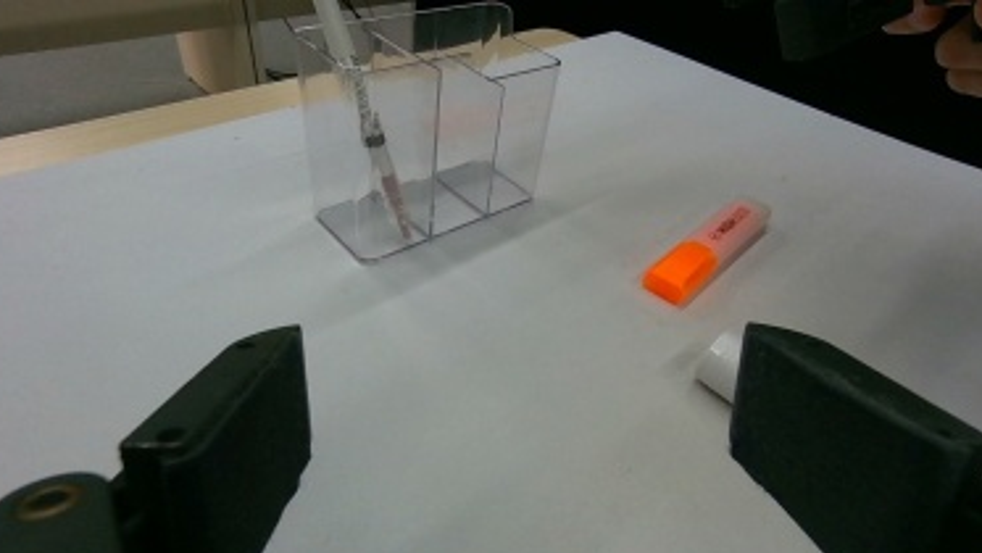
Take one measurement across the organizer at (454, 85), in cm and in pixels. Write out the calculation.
Actual size ~ 13.3 cm
Edges: (306, 147), (548, 114)
Size in pixels = sqrt((548 - 306)**2 + (147 - 114)**2) = 244 px
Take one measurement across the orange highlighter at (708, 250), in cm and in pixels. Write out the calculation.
Actual size ~ 2.5 cm
Edges: (694, 234), (724, 267)
Size in pixels = sqrt((724 - 694)**2 + (267 - 234)**2) = 45 px
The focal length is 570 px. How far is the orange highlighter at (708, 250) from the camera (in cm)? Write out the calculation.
Distance = focal length * actual size / size in pixels = 570 * 2.5 / 45 = 31.7 cm
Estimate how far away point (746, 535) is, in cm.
21.1
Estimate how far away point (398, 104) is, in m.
0.25
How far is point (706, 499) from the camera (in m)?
0.22
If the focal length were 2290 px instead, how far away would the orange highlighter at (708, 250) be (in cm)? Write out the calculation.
Distance = focal length * actual size / size in pixels = 2290 * 2.5 / 45 = 127.2 cm
